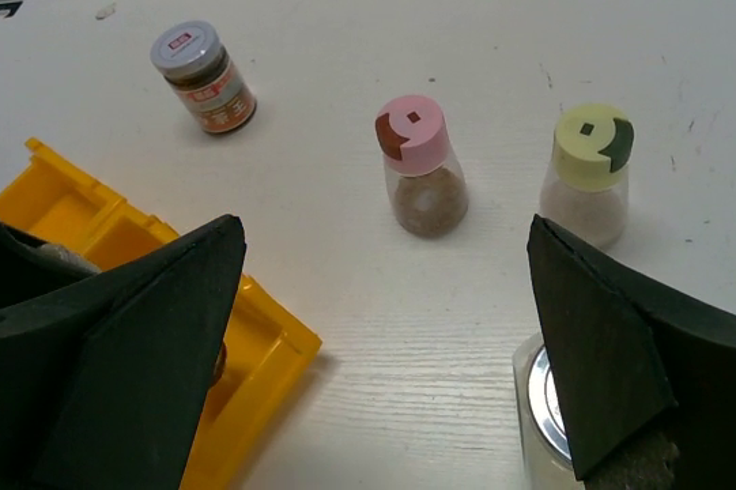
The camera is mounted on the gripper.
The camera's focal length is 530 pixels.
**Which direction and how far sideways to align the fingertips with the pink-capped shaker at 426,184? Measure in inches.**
0.7 inches to the right.

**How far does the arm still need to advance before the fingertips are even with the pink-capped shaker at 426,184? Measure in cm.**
Approximately 15.2 centimeters.

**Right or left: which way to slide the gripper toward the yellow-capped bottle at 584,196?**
Right.

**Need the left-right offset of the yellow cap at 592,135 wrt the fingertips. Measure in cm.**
11.9 centimeters to the right.

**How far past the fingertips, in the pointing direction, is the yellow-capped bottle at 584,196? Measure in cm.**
Approximately 12.5 centimeters.

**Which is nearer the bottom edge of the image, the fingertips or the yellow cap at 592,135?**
The fingertips.

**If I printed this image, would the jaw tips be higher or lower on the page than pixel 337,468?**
Higher.

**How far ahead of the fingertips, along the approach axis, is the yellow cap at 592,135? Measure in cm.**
Approximately 14.2 centimeters.

